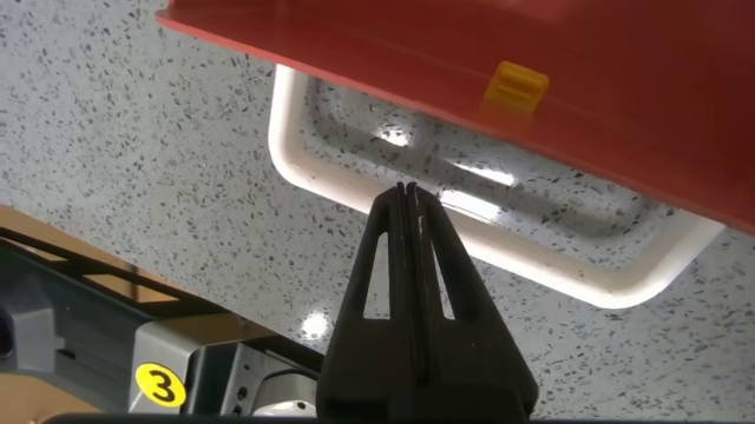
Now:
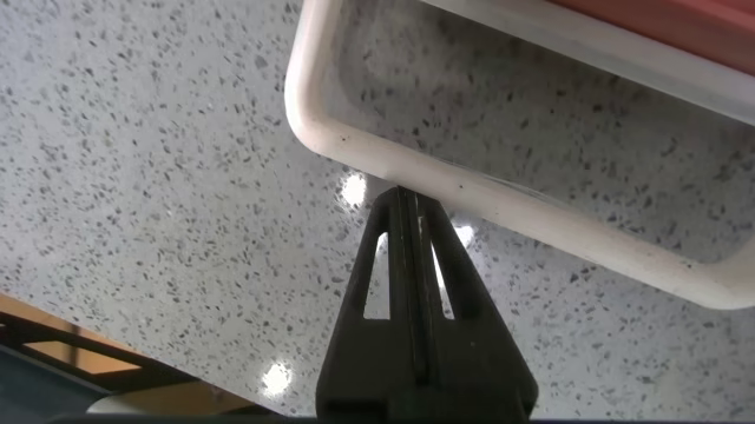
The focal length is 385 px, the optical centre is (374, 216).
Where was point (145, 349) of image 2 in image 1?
[174, 279]
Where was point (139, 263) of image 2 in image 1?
[163, 204]
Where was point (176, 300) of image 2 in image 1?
[195, 237]
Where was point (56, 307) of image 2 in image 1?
[101, 242]
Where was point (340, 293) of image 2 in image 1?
[332, 232]
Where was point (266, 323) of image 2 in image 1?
[271, 258]
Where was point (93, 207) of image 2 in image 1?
[122, 155]
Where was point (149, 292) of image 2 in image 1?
[173, 230]
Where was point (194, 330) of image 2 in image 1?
[212, 263]
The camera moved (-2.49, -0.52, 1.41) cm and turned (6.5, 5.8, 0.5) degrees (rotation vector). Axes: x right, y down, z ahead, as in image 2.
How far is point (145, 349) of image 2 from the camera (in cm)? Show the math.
Match in image 1: (174, 279)
Lens distortion: small
Without the rotation = (174, 279) rotated by (-6.5, -5.8, -0.5) degrees = (116, 332)
Disparity in x = 116 - 145 = -29 px
Pixels from centre = 116 - 374 = -258 px
Depth = (focal length · move right - pixels from centre · move ahead) / disparity = (385 · (-2.49) - (-258) · 1.41) / (-29) = (-958.65 - (-363.78)) / (-29) = -594.87 / (-29) = 20.5 cm
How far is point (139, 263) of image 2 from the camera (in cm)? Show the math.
Match in image 1: (163, 204)
Lens distortion: small
Without the rotation = (163, 204) rotated by (-6.5, -5.8, -0.5) degrees = (108, 251)
Disparity in x = 108 - 139 = -31 px
Pixels from centre = 108 - 374 = -266 px
Depth = (focal length · move right - pixels from centre · move ahead) / disparity = (385 · (-2.49) - (-266) · 1.41) / (-31) = (-958.65 - (-375.06)) / (-31) = -583.59 / (-31) = 18.8 cm
